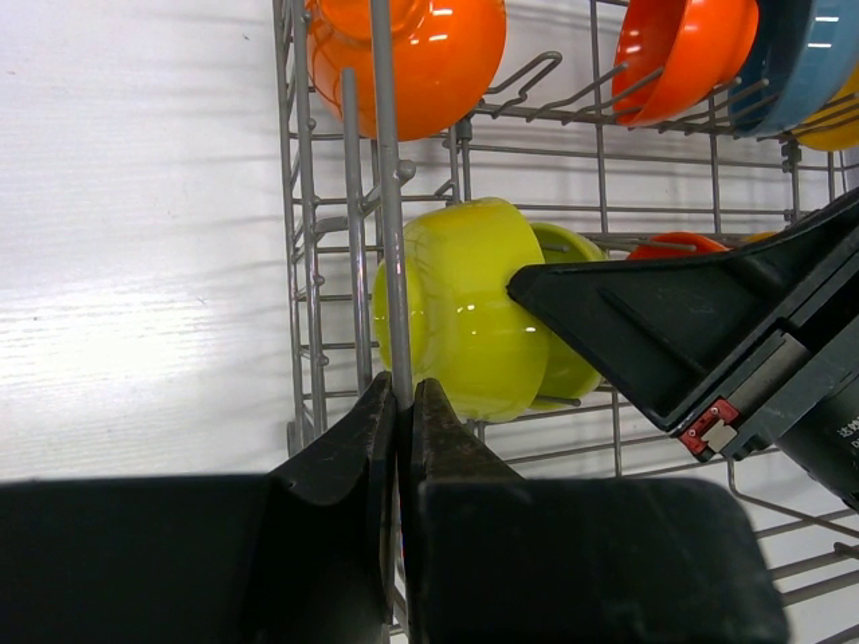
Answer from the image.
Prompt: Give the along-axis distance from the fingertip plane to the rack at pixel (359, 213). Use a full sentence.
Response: The forward distance from the fingertips along the tool axis to the rack at pixel (359, 213) is 4.0 cm.

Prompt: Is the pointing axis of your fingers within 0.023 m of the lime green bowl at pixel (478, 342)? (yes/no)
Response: no

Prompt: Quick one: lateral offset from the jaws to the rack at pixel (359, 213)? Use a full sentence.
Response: Centering the tool tip on the rack at pixel (359, 213) calls for a sideways translation of 1.5 cm left.

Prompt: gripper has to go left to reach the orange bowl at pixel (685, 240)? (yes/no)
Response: no

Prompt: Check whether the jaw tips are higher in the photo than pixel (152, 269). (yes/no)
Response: No.

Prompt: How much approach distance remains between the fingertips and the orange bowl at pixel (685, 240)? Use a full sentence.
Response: The orange bowl at pixel (685, 240) lies ahead of the gripper tips, along the gripper axis, by 15.2 cm.

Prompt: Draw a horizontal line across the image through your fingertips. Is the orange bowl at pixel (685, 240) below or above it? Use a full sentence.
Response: The orange bowl at pixel (685, 240) appears above the fingertips in the image.

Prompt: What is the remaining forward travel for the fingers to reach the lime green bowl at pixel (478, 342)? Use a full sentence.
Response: The gripper's remaining advance to be level with the lime green bowl at pixel (478, 342) is 4.9 cm.

